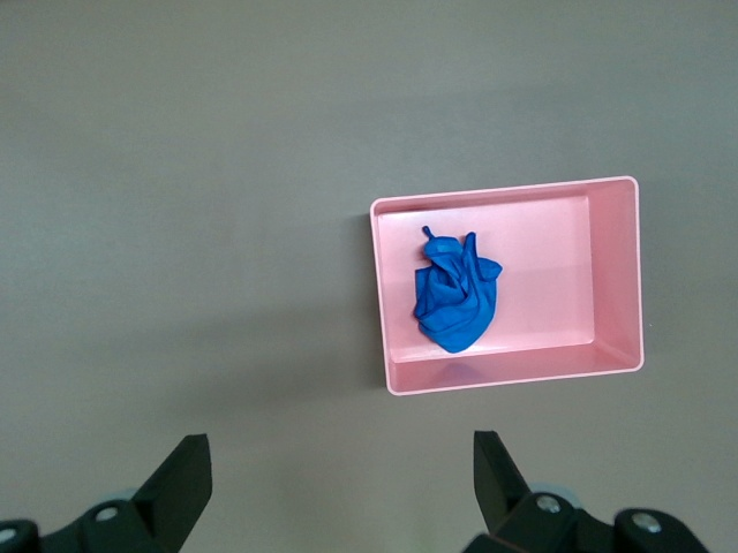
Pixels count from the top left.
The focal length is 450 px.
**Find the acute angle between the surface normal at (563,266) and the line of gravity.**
0°

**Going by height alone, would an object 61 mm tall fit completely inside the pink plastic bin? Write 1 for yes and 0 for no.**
1

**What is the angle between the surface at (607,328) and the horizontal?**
84°

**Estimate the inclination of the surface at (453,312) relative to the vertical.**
69°

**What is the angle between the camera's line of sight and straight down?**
6°

